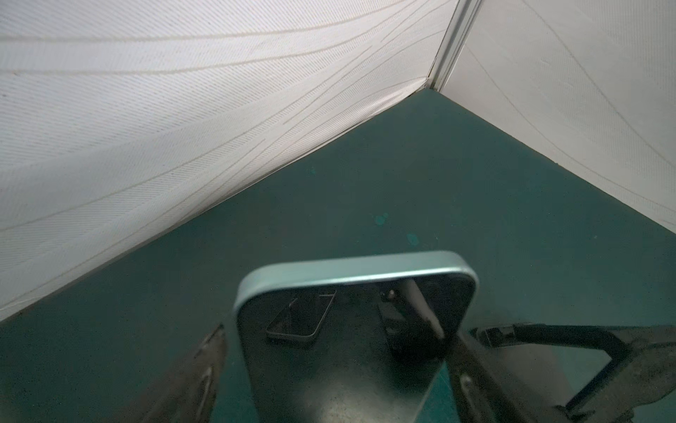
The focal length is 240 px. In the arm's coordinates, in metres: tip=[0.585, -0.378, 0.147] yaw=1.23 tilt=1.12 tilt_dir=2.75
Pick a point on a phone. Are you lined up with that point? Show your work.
Phone: pixel (308, 307)
Spot straight below the gripper: (332, 340)
Gap right in the image ≈ -0.010 m
Gap up in the image ≈ 0.002 m
Image right, in the arm's axes = (cos(yaw), sin(yaw)) = (cos(1.23), sin(1.23)) = (0.334, 0.942)
Image up, in the arm's axes = (-sin(yaw), cos(yaw)) = (-0.942, 0.334)
Move = gap right × image right + gap up × image up = -0.010 × (0.334, 0.942) + 0.002 × (-0.942, 0.334) = (-0.005, -0.009) m
New position = tip + move = (0.585, -0.378) + (-0.005, -0.009) = (0.580, -0.387) m
Distance to move = √((-0.005)² + (-0.009)²) = 0.010 m
Lined up (within 0.02 m)? 0.010 < 0.02, so yes
